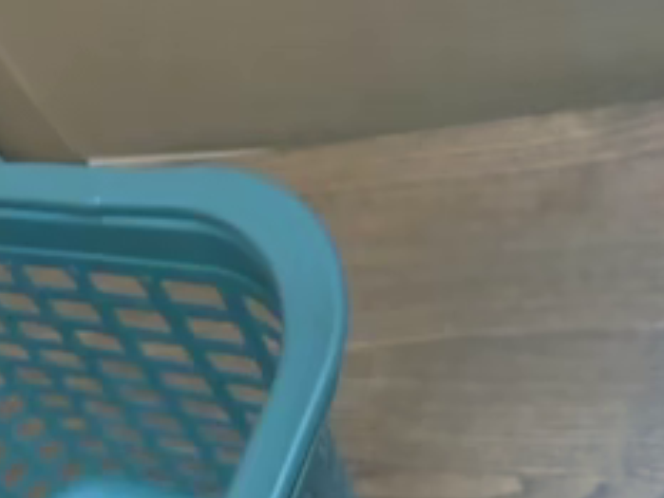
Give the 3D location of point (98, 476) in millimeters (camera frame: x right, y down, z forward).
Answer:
(-138, 136, 534)

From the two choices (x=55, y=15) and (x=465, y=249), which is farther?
(x=55, y=15)

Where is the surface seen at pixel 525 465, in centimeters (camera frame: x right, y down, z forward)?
(9.8, 11.4, 51.3)

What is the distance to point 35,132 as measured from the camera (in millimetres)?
810

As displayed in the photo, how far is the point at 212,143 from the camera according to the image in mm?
771

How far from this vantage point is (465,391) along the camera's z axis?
54.9 cm

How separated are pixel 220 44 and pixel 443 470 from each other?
344mm

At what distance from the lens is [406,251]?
2.038 feet

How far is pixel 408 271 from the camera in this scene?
24.10 inches

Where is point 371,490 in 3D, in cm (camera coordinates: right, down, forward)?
(2.1, 13.5, 52.7)

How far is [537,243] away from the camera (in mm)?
597

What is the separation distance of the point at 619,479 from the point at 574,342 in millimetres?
83

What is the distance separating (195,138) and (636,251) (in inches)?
13.87

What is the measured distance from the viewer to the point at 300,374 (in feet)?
0.816

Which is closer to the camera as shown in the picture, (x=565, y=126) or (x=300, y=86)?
(x=565, y=126)

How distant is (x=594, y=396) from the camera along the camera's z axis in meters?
0.527

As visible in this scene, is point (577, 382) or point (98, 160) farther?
point (98, 160)

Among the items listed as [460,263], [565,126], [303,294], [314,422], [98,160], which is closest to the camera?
[314,422]

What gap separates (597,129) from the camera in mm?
637

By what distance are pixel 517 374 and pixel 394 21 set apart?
24.5cm

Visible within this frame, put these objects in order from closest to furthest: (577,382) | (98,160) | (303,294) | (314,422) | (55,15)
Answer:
(314,422), (303,294), (577,382), (55,15), (98,160)

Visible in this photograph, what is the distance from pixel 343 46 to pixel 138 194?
1.250ft

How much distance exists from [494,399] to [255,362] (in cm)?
22.4
